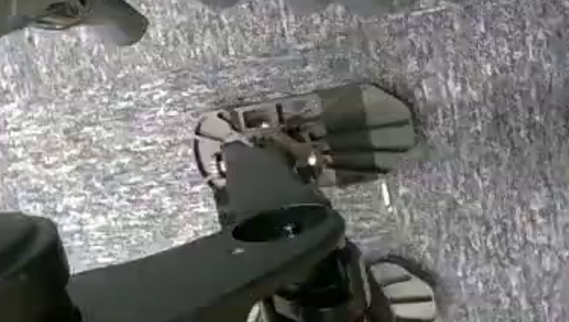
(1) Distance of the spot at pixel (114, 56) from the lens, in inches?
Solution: around 29.0 inches
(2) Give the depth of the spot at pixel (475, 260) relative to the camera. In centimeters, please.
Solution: around 67.9 centimeters
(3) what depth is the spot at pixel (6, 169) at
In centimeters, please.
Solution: around 83.0 centimeters
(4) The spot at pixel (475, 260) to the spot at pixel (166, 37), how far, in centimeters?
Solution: around 40.3 centimeters
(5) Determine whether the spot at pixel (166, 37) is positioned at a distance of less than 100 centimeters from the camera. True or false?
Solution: true
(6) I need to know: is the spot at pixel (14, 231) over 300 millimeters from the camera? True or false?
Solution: false
